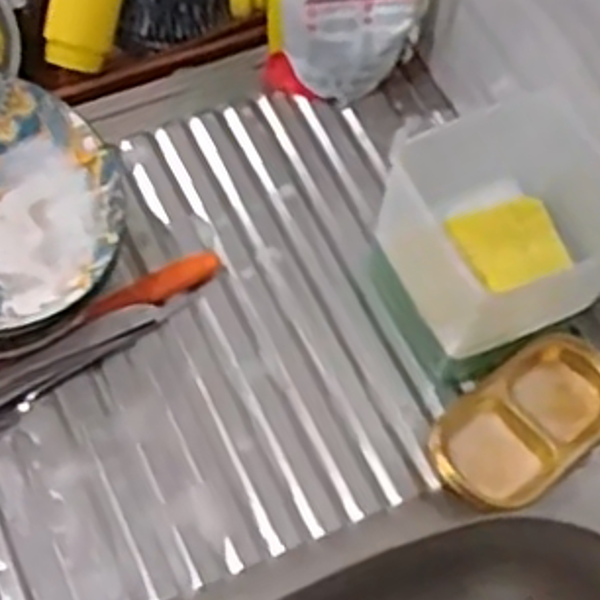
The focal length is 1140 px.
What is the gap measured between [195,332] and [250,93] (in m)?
0.24

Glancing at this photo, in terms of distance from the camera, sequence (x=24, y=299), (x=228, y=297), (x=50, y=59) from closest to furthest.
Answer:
1. (x=24, y=299)
2. (x=228, y=297)
3. (x=50, y=59)

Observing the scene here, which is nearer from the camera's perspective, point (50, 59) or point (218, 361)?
point (218, 361)

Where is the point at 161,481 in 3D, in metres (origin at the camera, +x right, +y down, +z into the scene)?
(-0.097, 0.128, 0.796)

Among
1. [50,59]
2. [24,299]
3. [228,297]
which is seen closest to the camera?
[24,299]

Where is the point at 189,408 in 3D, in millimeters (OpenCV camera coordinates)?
(-81, 79, 824)

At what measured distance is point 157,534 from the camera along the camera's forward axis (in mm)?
796

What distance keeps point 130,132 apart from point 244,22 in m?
0.14

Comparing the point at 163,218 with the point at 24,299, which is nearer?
the point at 24,299

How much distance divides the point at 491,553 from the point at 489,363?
0.14 meters

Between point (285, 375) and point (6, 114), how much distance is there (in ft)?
0.94

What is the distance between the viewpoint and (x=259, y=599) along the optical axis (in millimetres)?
782

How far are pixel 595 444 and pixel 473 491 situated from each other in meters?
0.10

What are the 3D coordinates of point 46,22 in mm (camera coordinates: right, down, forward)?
(-215, -236, 955)

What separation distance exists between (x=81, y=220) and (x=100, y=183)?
33 mm

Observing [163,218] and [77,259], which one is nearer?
[77,259]

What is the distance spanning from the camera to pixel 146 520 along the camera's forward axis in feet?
2.62

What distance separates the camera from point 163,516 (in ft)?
2.60

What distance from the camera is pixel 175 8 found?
3.289 feet

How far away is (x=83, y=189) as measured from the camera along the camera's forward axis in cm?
84.3

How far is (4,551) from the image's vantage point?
76.6 cm

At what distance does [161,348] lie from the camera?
0.86m

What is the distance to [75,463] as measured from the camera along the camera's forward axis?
0.80 meters
